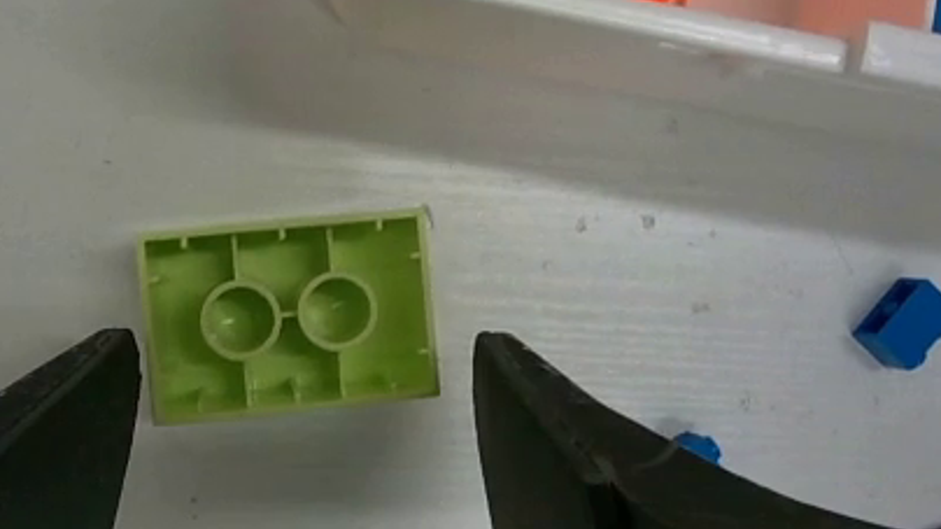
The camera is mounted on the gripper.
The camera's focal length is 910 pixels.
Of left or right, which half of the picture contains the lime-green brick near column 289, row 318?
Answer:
left
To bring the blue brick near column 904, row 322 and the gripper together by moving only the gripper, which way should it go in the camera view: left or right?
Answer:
right
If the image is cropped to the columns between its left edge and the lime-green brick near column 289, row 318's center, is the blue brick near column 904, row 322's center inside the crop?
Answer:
no
